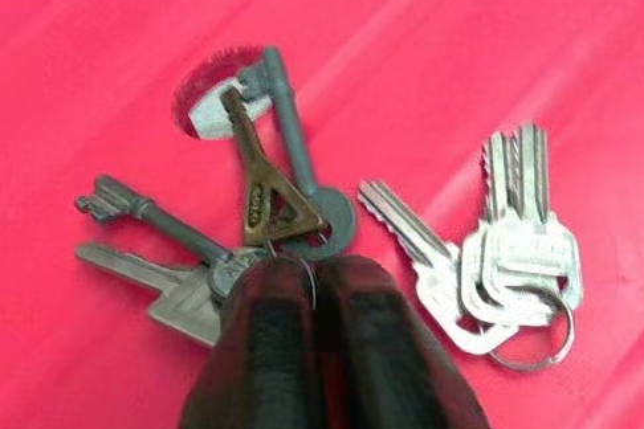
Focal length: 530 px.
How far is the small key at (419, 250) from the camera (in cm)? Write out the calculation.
Physical size ≈ 4.5 cm
Edges: (367, 182), (494, 347)
Size in the image = √((494 − 367)² + (347 − 182)²) = 208 px
Depth = focal length × physical size ÷ size in the image = 530 × 4.5 ÷ 208 = 11.5 cm
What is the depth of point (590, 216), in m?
0.110
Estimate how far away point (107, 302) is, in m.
0.120
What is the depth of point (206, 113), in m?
0.137
